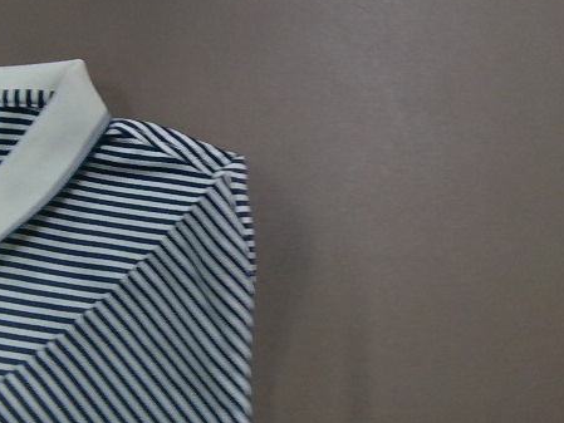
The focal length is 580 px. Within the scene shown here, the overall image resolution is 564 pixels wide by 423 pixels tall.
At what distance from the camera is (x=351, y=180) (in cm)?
33.8

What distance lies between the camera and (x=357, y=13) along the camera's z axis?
0.370m

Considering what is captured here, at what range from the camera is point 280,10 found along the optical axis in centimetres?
36.9

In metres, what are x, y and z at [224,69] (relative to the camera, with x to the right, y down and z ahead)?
(-0.036, -0.088, 0.357)

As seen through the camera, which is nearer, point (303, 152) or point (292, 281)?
point (292, 281)

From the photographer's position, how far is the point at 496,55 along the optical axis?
0.364m

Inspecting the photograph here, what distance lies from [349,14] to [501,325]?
0.686 ft

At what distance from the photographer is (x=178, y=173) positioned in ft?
1.088

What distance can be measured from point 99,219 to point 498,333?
22.7 centimetres

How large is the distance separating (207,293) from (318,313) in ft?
0.201

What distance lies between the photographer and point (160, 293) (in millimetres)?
307

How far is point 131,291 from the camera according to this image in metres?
0.308

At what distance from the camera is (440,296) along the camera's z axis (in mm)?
321

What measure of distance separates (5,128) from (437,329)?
0.885ft

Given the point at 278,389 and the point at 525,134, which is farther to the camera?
the point at 525,134

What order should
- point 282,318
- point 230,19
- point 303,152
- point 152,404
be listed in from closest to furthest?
point 152,404 < point 282,318 < point 303,152 < point 230,19

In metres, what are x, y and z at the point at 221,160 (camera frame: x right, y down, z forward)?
(-0.035, -0.030, 0.336)

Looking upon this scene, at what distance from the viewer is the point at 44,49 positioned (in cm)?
35.9

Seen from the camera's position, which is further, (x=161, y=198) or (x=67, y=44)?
(x=67, y=44)

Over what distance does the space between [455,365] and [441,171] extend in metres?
0.110

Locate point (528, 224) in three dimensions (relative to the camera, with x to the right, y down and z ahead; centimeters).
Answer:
(14.0, 0.7, 33.4)

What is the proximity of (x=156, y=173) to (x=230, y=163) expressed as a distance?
4.5 centimetres

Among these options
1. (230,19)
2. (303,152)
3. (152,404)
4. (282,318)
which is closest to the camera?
(152,404)
